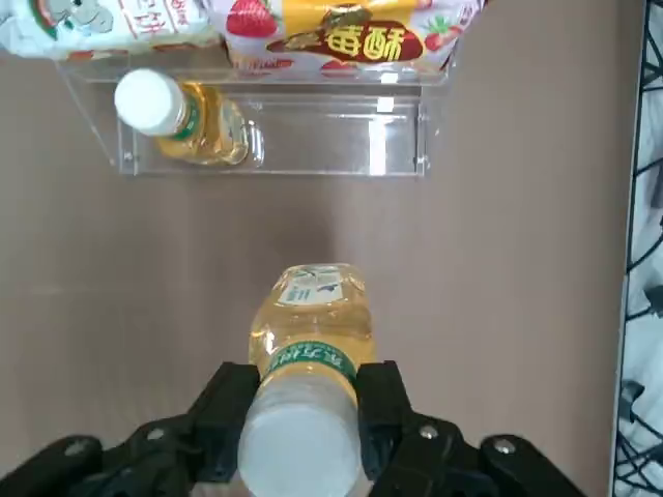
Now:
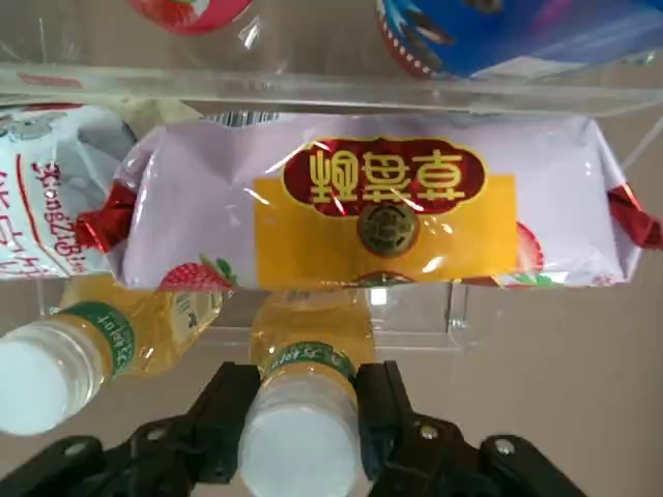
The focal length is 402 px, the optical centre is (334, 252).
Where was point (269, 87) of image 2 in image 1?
out of view
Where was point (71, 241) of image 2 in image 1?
out of view
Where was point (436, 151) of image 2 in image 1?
out of view
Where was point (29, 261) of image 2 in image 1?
[156, 16]
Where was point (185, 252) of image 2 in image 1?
out of view
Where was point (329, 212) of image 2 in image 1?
out of view
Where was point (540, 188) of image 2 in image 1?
out of view
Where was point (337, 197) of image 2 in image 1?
out of view
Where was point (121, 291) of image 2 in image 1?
[190, 86]
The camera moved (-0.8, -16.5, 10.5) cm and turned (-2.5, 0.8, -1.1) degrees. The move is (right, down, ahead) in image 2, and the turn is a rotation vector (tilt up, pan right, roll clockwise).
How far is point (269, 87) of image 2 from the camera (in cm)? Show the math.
Match in image 1: out of view, so can't triangulate
Estimated depth ≈ 13.3 cm
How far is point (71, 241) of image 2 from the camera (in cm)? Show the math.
Match in image 1: out of view, so can't triangulate
Estimated depth ≈ 13.1 cm
